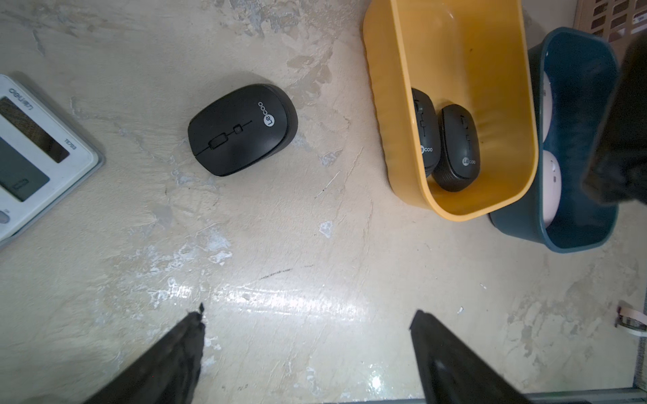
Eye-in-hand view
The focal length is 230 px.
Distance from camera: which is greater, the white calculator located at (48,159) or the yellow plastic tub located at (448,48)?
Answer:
The yellow plastic tub
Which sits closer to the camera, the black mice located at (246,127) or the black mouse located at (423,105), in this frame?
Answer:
The black mice
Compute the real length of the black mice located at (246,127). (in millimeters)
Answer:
Approximately 94 millimeters
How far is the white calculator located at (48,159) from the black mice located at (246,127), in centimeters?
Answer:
Approximately 13.8 centimeters
